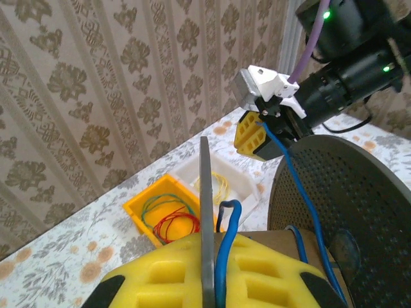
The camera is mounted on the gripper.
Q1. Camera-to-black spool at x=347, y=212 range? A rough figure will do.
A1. About 11 centimetres from the camera.

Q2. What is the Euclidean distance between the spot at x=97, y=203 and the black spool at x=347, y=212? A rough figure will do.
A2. Around 61 centimetres.

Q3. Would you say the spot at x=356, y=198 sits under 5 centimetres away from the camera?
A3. No.

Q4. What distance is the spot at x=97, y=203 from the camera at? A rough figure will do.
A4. Looks like 61 centimetres.

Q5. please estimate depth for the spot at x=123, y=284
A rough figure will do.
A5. 6 centimetres, roughly.

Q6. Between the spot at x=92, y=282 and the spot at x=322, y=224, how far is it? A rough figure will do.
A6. Approximately 50 centimetres.

